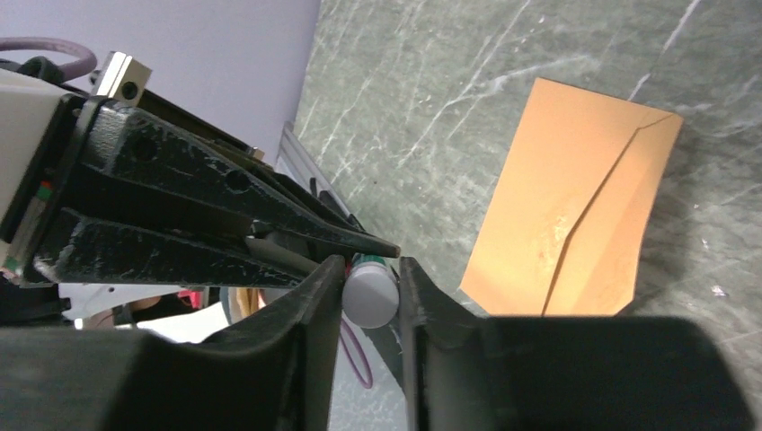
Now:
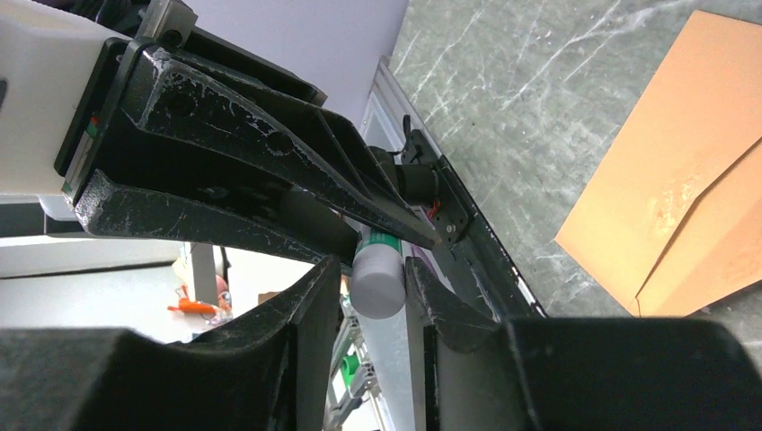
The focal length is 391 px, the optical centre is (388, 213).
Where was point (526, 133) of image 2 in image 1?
[422, 188]
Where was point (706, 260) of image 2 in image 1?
[584, 293]
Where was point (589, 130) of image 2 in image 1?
[473, 182]
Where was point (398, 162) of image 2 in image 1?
hidden
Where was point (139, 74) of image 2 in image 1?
moved
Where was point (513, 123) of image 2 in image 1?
[409, 179]
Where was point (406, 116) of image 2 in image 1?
[312, 179]
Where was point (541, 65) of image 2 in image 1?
[426, 126]
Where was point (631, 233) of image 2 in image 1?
[521, 275]
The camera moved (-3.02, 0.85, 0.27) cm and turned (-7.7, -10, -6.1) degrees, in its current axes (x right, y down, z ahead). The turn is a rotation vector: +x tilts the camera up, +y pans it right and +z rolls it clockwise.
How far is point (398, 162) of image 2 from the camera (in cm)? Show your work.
Match in image 1: hidden, so can't triangulate
Depth by eye ~ 68.4 cm
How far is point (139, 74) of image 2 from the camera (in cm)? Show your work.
Match in image 1: it moved, so can't triangulate
Depth by eye ~ 10.9 cm
